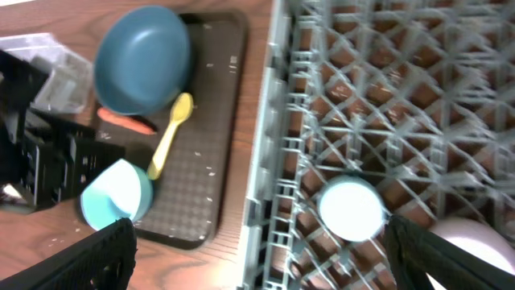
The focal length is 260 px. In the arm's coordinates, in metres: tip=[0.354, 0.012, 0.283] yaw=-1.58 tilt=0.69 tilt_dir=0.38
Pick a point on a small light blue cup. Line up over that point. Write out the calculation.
Small light blue cup: at (117, 196)
Going straight down, the gripper lands at: (317, 208)
Offset right in the picture ≈ -0.349 m
Offset up in the picture ≈ 0.012 m
Picture right, in the arm's axes = (cos(yaw), sin(yaw)) = (cos(-1.58), sin(-1.58)) = (-0.009, -1.000)
Picture up, in the arm's axes = (-sin(yaw), cos(yaw)) = (1.000, -0.009)
Move = offset right × picture right + offset up × picture up = -0.349 × (-0.009, -1.000) + 0.012 × (1.000, -0.009) = (0.015, 0.349) m
Goal = tip + move = (0.354, 0.012) + (0.015, 0.349) = (0.369, 0.361) m
Distance to move = √(0.015² + 0.349²) = 0.349 m
Lined up before moving (within 0.02 m)? 0.349 ≥ 0.02, so no
